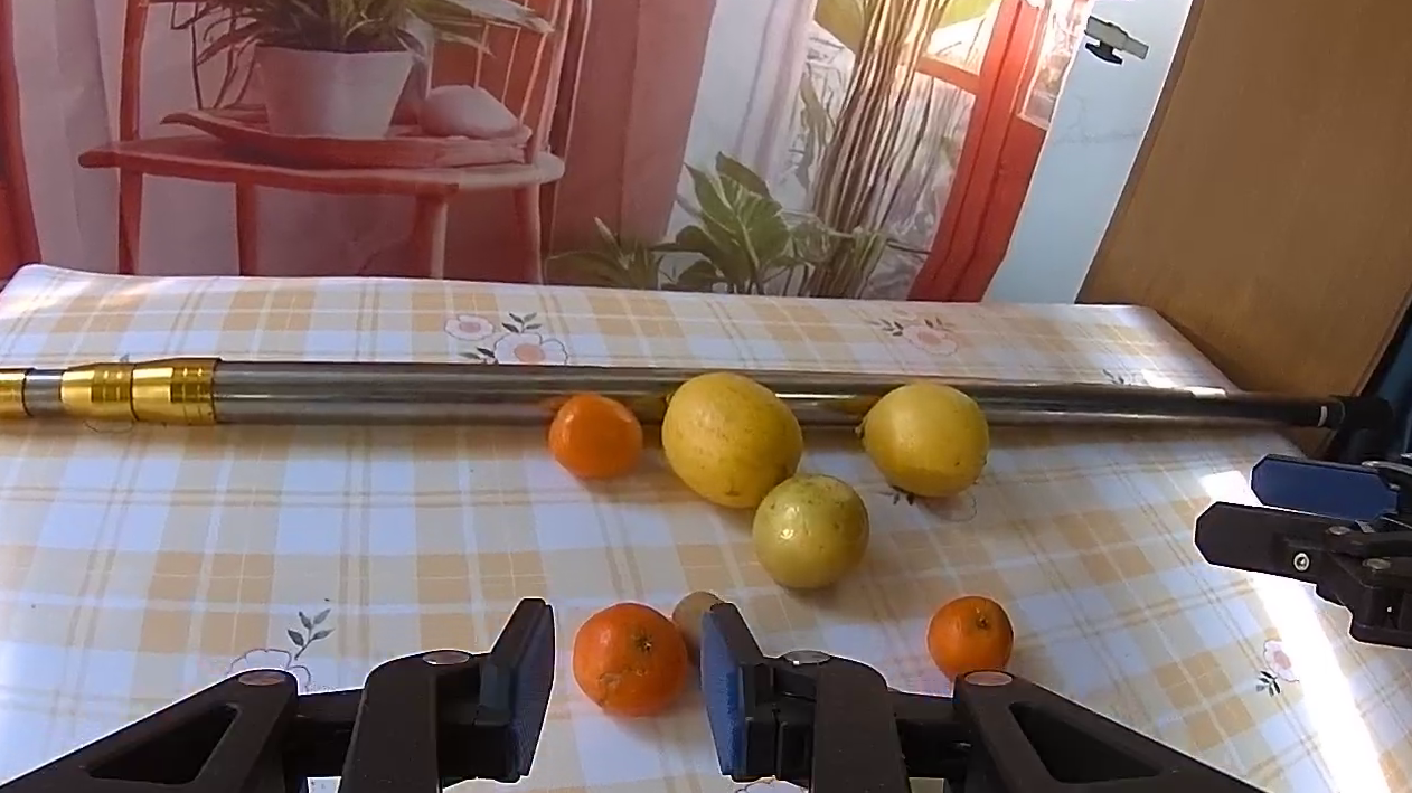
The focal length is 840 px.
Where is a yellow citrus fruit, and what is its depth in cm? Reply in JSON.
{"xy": [734, 440], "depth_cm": 33.7}
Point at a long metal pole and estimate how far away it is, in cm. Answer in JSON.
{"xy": [180, 389], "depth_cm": 33.3}
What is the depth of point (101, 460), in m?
0.319
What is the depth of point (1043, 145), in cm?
77.7
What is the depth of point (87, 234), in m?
0.691
